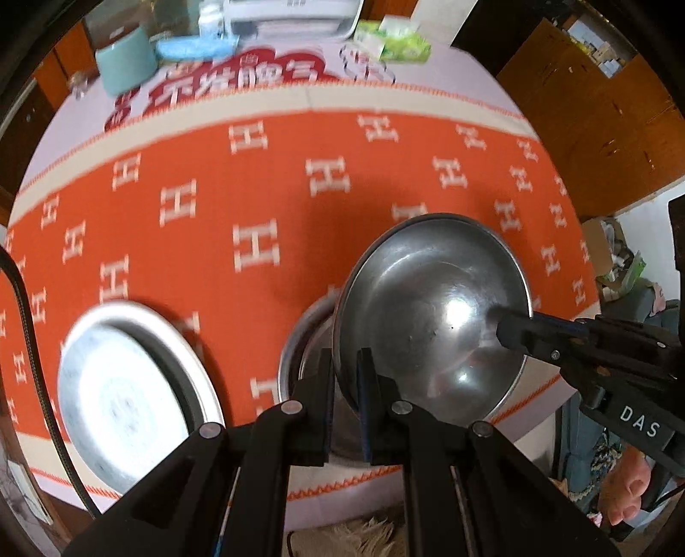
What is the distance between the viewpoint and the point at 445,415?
0.404 ft

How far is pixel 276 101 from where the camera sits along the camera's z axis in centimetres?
29.3

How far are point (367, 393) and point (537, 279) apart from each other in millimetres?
371

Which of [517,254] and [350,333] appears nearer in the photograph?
[350,333]

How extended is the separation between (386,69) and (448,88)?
133mm

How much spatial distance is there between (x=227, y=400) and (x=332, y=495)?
0.146 m

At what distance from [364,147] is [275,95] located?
0.158m

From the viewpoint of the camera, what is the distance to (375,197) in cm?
28.5

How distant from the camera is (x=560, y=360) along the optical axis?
3.54 inches

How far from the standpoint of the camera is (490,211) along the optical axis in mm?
319

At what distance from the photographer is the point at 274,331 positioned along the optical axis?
238 millimetres

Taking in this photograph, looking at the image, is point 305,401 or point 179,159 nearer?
point 305,401

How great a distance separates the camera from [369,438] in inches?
2.71

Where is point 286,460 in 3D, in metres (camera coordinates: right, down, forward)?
(-0.015, 0.046, 0.060)

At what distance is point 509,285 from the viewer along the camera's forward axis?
0.125m

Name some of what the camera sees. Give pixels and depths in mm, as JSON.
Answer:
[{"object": "flat metal plate", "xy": [129, 386], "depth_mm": 182}, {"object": "orange cloth", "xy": [206, 274], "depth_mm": 234}, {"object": "bench", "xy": [266, 202], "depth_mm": 260}]

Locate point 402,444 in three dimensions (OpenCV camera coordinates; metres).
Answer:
(0.018, 0.045, 0.065)

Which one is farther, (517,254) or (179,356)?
(517,254)
